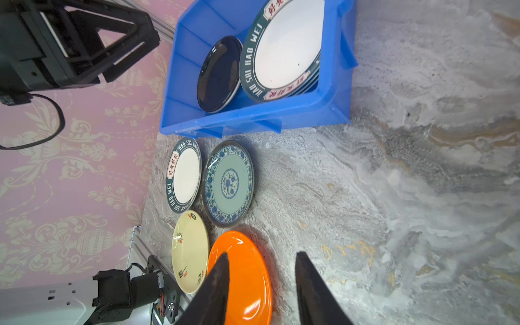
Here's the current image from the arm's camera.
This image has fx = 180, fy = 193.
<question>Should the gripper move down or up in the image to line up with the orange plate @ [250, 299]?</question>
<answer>Down.</answer>
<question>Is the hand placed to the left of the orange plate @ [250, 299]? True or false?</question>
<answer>False.</answer>
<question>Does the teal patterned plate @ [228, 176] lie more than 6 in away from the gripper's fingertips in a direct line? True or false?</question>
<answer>True.</answer>
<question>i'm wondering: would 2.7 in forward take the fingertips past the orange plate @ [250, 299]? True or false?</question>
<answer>False.</answer>
